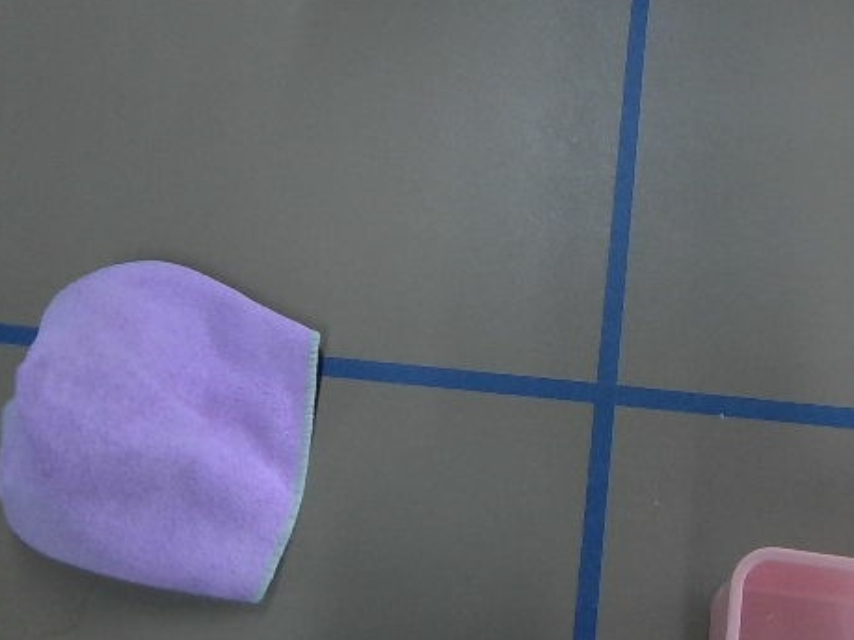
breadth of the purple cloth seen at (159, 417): 12.8 centimetres.
